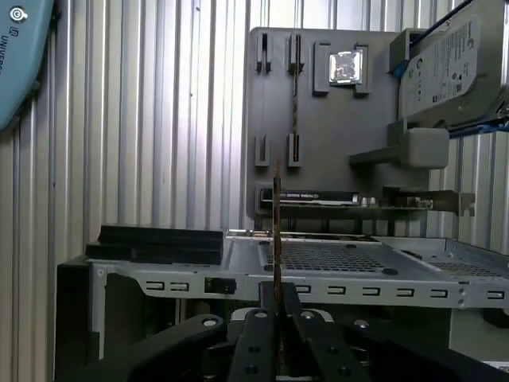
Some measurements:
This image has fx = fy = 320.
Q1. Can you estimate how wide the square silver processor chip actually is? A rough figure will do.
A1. About 34 millimetres, judging by the image.

